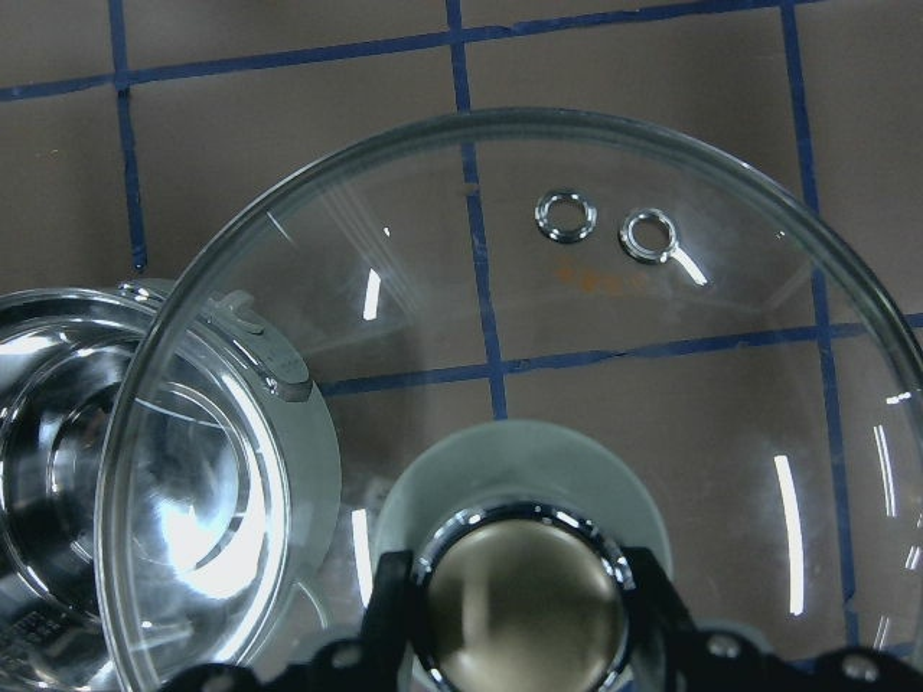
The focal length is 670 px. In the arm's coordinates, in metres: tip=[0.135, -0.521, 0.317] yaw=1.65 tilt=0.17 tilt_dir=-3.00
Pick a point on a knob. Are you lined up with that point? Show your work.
Knob: at (522, 606)
Where the gripper would land: (513, 587)
Offset right in the image ≈ 0.000 m
Offset up in the image ≈ 0.003 m
Image right, in the arm's axes = (cos(yaw), sin(yaw)) = (cos(1.65), sin(1.65)) = (-0.079, 0.997)
Image up, in the arm's axes = (-sin(yaw), cos(yaw)) = (-0.997, -0.079)
Move = offset right · image right + offset up · image up = 0.000 · (-0.079, 0.997) + 0.003 · (-0.997, -0.079) = (-0.003, 0.000) m
Target = tip + move = (0.135, -0.521) + (-0.003, 0.000) = (0.132, -0.521) m
Distance to move = √((-0.003)² + 0.000²) = 0.003 m
Lined up (within 0.02 m)? 0.003 < 0.02, so yes
